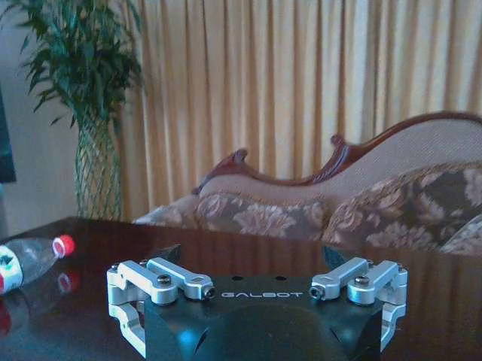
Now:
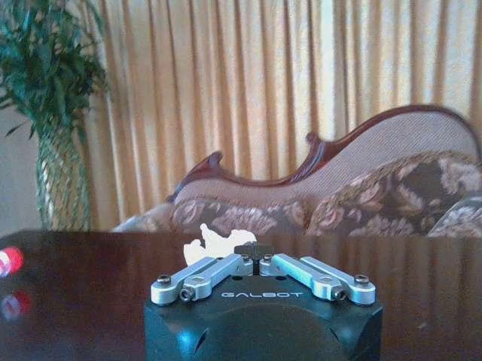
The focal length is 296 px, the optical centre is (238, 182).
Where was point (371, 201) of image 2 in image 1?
[391, 207]
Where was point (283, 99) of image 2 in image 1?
[311, 99]
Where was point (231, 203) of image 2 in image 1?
[253, 199]
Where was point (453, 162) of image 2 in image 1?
[480, 173]
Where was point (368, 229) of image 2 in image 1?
[386, 234]
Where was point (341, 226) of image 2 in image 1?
[359, 229]
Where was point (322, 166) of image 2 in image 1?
[345, 169]
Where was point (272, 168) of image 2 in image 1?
[296, 167]
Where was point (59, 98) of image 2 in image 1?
[99, 91]
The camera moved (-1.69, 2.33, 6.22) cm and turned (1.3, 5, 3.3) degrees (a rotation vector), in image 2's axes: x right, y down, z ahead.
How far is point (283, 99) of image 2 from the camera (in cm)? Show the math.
Same point in image 1: (311, 99)
Lens distortion: small
Corrected for the turn = (311, 99) rotated by (-1.3, -5, -3.3) degrees = (279, 104)
Shift in y = 104 - 99 = 5 px, too small to triangulate
Depth by eye: about 210.9 cm
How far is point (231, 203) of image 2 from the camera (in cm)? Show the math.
Same point in image 1: (253, 199)
Lens distortion: small
Corrected for the turn = (253, 199) rotated by (-1.3, -5, -3.3) degrees = (228, 206)
Shift in x = 228 - 231 = -3 px, too small to triangulate
Depth by eye: about 156.8 cm
